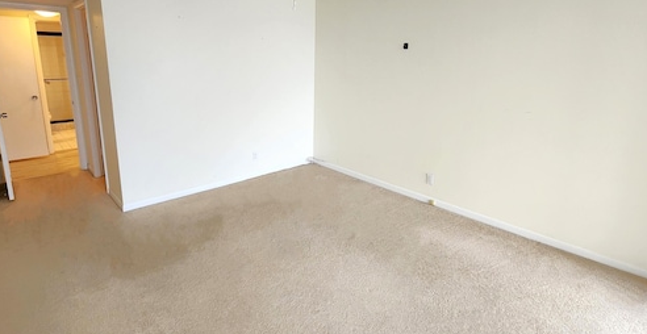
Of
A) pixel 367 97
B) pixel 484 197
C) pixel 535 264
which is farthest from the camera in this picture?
pixel 367 97

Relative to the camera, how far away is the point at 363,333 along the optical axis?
2245mm

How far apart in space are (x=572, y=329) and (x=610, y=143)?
1.42m

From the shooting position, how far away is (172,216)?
3732 millimetres

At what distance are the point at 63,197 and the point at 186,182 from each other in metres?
1.32

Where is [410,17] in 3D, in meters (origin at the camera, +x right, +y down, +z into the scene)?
(0.92, -1.58, 3.81)

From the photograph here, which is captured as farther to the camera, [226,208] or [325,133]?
[325,133]

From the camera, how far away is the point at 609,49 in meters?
2.66

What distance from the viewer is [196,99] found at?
4049 mm

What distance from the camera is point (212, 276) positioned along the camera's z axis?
2760 millimetres

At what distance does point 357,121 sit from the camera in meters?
4.73

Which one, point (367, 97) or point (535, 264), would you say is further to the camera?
point (367, 97)

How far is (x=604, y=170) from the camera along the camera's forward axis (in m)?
2.85

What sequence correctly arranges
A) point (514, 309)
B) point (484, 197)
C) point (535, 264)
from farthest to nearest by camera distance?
point (484, 197) > point (535, 264) > point (514, 309)

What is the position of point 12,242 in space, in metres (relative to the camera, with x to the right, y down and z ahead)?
(-2.64, 0.64, 3.17)

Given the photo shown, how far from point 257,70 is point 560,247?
144 inches

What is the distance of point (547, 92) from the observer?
3.03 meters

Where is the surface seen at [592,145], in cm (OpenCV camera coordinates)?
(210, -17, 287)

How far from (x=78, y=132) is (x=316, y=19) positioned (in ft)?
11.5

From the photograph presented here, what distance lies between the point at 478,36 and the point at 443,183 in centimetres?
151

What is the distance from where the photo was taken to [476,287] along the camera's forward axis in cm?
269

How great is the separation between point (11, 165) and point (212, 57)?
11.6 ft

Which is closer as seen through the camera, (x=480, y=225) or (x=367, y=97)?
(x=480, y=225)
